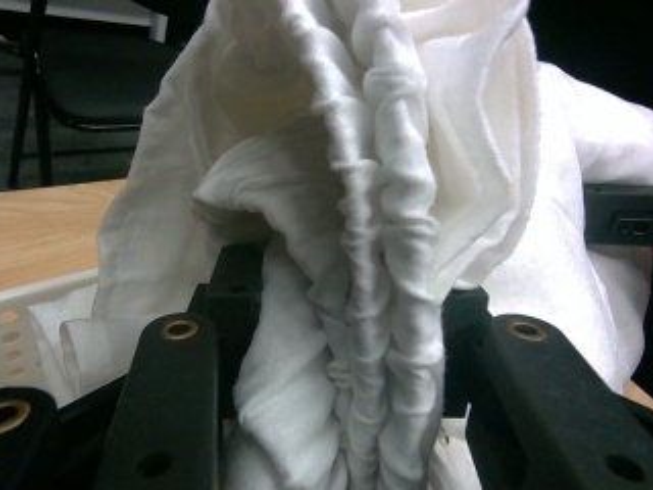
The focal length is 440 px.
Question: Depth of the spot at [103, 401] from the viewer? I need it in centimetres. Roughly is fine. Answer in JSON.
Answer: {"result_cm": 6}

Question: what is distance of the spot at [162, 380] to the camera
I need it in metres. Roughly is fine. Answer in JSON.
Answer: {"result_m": 0.06}

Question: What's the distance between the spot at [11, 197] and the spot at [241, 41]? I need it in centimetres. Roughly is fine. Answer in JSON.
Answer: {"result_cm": 36}

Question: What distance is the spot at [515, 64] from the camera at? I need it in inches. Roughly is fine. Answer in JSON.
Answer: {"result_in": 3}

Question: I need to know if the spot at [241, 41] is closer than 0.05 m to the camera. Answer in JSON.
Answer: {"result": false}

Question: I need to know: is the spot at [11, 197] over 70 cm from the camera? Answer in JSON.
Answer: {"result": false}

